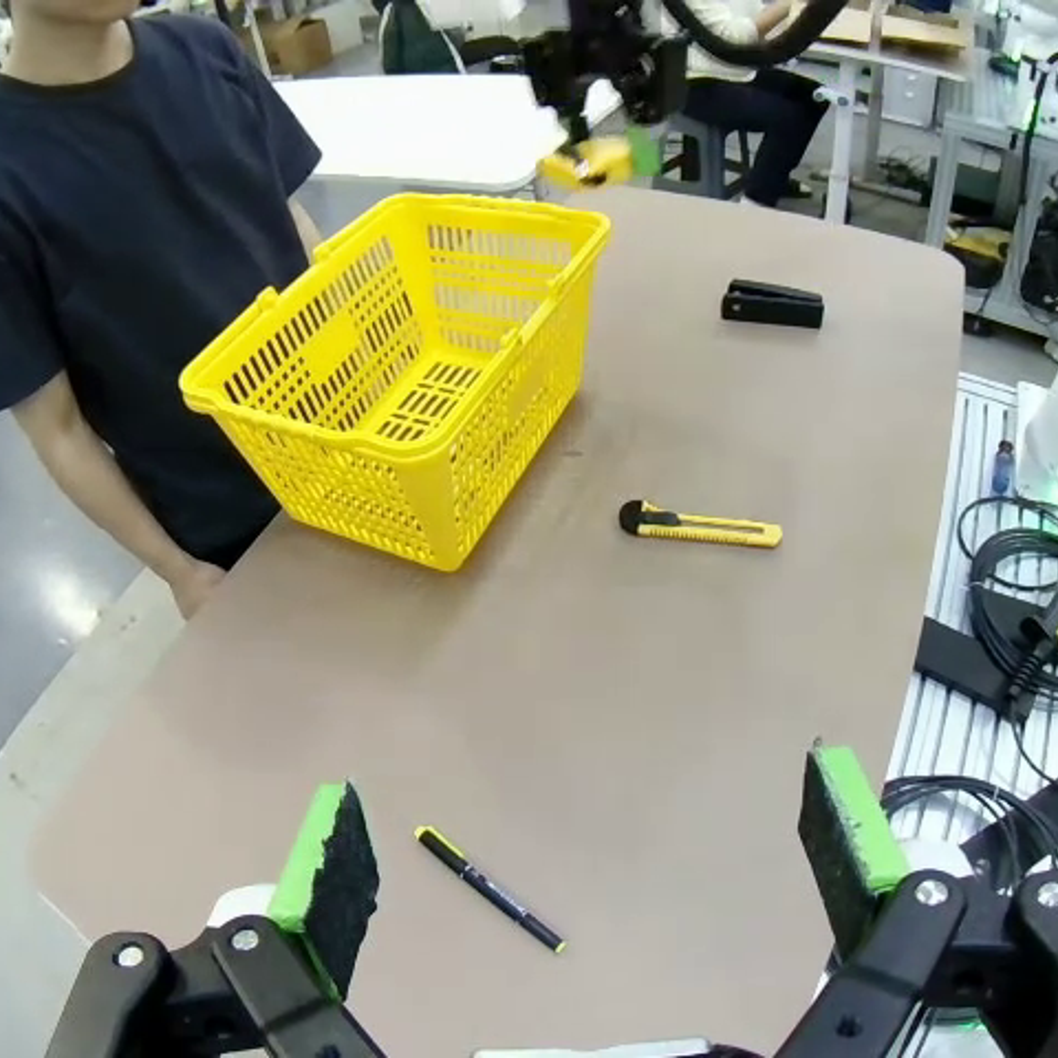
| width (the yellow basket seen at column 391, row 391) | 0.275 m |
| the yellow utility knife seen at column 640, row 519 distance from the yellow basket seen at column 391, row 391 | 0.319 m |
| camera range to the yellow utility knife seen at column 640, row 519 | 0.701 m |
